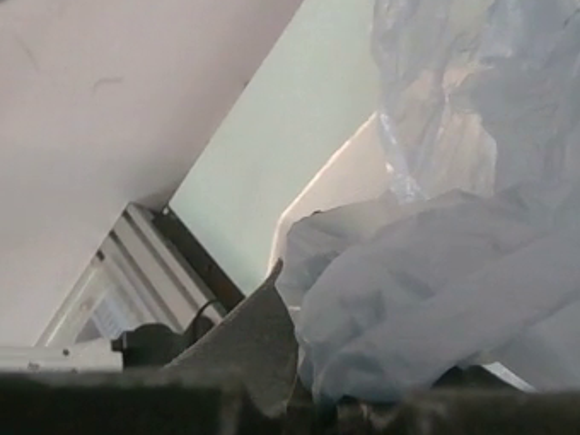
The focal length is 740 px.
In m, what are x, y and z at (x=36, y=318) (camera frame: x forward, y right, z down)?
(0.932, -0.308, 0.121)

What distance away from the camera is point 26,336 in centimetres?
93.7

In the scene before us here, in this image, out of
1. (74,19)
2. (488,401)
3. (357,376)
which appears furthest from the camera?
(74,19)

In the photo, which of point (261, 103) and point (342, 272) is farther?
point (261, 103)

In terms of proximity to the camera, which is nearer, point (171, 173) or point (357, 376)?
point (357, 376)

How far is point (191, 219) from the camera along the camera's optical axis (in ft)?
2.753

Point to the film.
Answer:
[510, 253]

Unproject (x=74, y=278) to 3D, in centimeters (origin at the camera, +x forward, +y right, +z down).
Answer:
(93.3, -26.4, 7.3)

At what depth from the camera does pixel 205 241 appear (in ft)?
2.666

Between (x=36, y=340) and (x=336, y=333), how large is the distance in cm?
92.6

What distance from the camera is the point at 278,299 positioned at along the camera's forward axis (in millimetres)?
100

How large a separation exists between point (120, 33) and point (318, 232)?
0.711 meters

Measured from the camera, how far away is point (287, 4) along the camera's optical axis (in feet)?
2.902

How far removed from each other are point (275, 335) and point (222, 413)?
0.055 metres

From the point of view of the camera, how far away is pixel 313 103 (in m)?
0.767

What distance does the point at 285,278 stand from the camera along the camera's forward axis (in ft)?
0.357

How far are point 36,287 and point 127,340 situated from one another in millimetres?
353

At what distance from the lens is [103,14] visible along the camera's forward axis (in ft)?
2.520
